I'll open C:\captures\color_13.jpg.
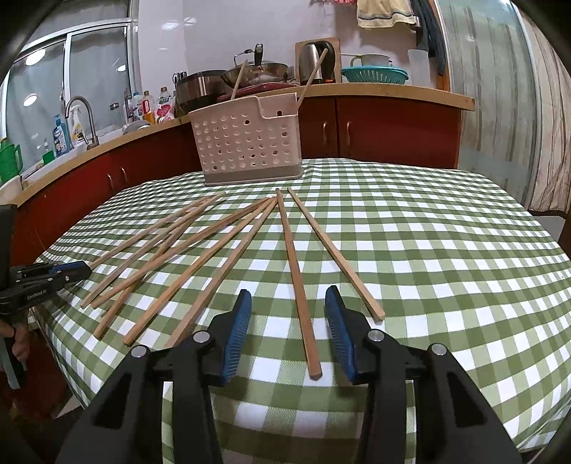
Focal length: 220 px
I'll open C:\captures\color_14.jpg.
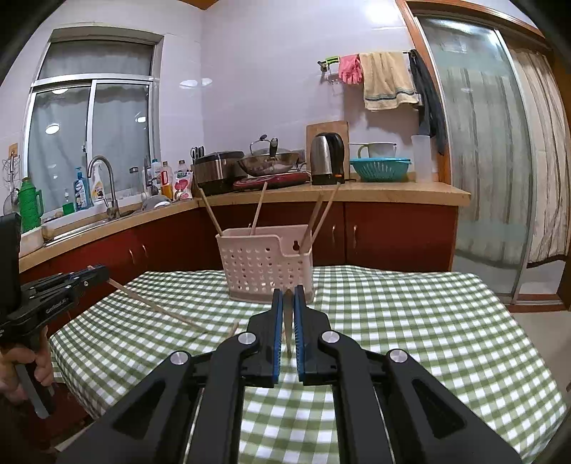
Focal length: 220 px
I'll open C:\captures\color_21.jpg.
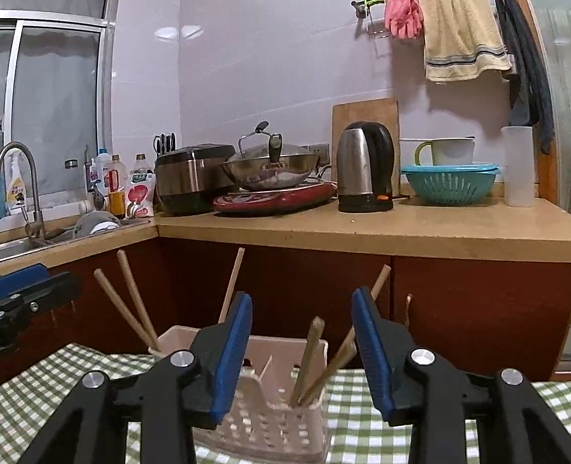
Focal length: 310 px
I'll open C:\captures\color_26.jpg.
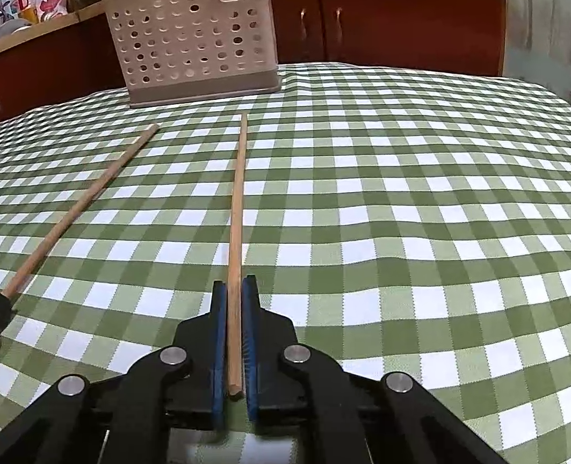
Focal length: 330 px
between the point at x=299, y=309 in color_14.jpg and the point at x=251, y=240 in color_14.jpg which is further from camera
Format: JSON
{"value": "point at x=251, y=240 in color_14.jpg"}
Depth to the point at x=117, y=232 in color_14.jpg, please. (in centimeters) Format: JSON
{"value_cm": 66.4}
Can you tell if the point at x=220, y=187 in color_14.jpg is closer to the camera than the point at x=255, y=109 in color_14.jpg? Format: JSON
{"value": true}
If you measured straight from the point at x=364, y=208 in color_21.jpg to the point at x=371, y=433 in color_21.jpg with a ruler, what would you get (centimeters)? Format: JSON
{"value_cm": 54.9}
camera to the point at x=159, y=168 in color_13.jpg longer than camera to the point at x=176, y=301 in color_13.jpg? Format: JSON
{"value": true}
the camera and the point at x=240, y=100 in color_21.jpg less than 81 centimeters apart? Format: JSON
{"value": false}
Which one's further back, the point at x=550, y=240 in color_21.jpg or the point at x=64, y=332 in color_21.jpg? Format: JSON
{"value": "point at x=64, y=332 in color_21.jpg"}
